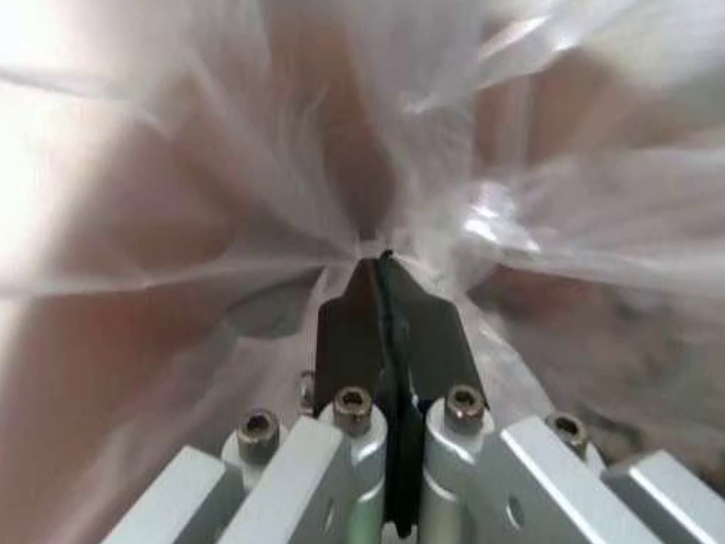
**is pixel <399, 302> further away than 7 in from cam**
no

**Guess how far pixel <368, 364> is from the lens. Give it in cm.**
8.3 cm from the camera.

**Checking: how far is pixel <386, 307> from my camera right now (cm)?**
Looks like 9.0 cm.

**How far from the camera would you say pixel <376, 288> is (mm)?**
I'd say 94 mm.

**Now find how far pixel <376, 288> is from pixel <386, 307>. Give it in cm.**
Roughly 0.5 cm.

